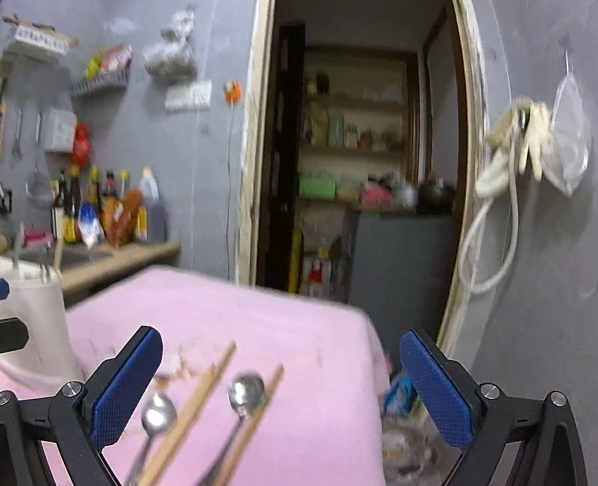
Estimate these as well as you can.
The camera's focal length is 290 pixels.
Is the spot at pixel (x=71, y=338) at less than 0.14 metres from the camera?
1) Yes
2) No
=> 2
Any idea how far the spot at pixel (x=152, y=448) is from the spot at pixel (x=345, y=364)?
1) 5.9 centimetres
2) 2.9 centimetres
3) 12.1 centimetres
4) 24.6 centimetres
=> 4
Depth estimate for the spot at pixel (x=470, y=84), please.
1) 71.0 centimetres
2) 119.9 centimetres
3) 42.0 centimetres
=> 1
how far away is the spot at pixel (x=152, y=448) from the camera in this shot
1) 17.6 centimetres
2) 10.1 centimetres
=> 1
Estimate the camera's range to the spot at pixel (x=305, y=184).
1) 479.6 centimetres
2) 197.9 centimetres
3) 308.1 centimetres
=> 2
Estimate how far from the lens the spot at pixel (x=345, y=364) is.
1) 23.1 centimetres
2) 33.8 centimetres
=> 2
